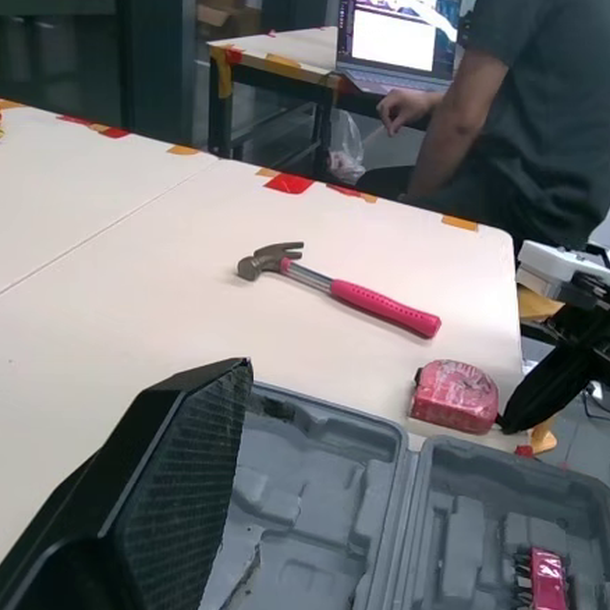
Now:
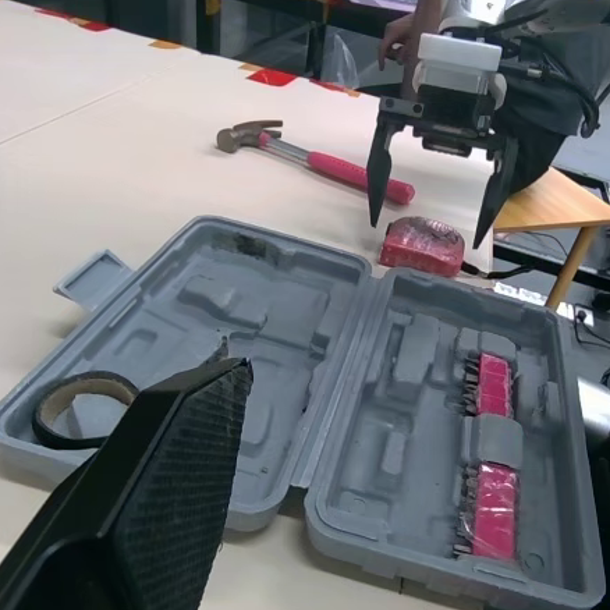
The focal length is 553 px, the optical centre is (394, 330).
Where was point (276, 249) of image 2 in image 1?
[307, 416]
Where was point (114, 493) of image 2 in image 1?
on the gripper
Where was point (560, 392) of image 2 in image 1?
out of view
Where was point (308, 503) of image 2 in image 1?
out of view
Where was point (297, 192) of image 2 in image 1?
[321, 328]
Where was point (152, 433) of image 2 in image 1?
on the gripper
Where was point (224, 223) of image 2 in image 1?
[251, 386]
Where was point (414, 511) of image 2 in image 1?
out of view
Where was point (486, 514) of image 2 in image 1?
out of view
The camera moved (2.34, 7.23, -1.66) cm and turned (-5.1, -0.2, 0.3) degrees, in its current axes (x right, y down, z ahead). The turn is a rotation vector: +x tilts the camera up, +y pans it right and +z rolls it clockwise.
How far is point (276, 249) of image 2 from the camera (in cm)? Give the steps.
Match in image 1: (307, 416)
Lens distortion: small
Corrected for the turn = (307, 416) rotated by (5.1, 0.2, -0.3) degrees = (310, 367)
Shift in y = 367 − 249 = 118 px
Pixels from centre = 367 − 330 = 37 px
Depth = (focal length × move down − pixels from centre × move ahead) / shift = (553 × 7.23 − 37 × (-1.66)) / 118 = (3998.19 − (-61.42)) / 118 = 4059.61 / 118 = 34.4 cm
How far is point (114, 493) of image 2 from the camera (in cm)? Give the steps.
Match in image 1: it moves with the camera, so can't triangulate
Estimated depth ≈ 5.9 cm
